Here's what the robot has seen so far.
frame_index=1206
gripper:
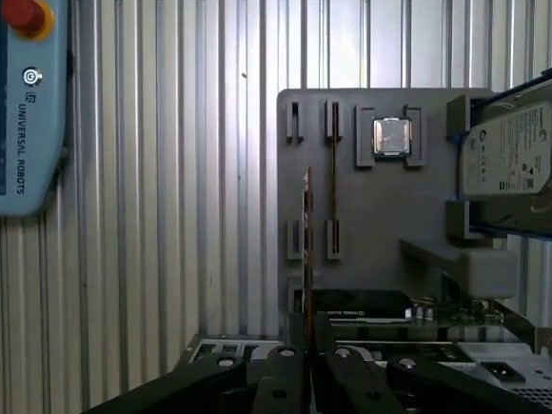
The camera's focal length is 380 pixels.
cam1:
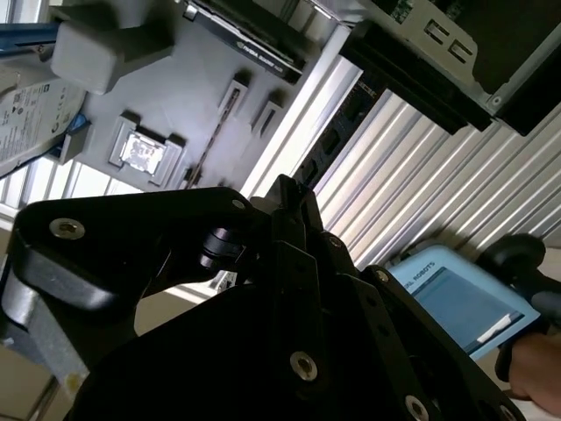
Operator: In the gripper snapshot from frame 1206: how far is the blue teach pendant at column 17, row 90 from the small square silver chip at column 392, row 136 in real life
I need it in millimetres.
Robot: 334
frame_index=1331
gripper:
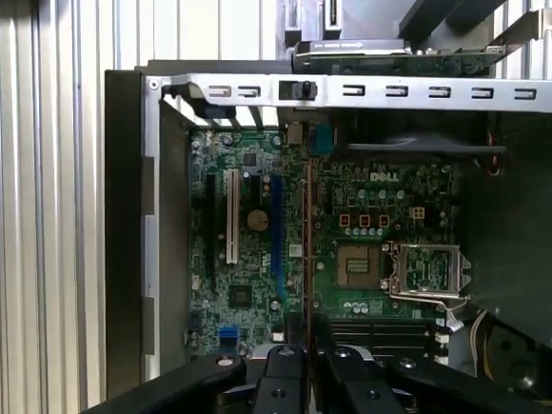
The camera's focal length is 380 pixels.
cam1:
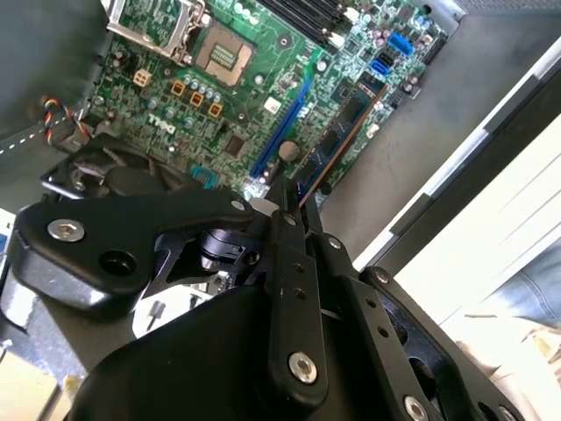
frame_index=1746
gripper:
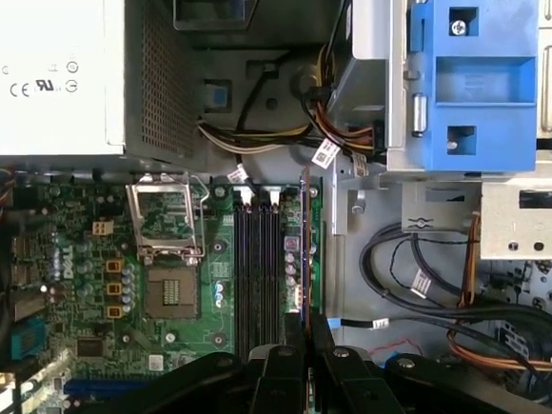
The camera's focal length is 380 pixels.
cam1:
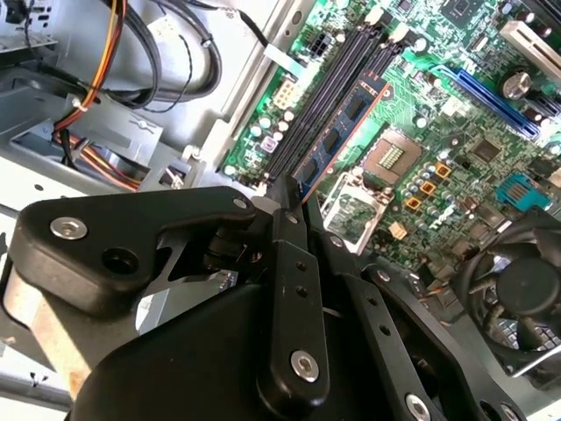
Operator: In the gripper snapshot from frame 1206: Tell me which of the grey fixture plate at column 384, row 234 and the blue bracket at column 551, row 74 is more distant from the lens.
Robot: grey fixture plate
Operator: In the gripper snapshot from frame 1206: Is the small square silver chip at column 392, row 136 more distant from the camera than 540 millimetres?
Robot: No
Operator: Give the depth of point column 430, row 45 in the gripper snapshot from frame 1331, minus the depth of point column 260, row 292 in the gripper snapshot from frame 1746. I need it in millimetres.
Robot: 60
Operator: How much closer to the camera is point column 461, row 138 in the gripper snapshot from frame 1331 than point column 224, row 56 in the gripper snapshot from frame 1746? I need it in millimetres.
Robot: 92
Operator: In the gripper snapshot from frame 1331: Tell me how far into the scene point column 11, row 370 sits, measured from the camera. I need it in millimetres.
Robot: 381
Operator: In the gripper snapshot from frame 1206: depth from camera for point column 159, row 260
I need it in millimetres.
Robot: 368
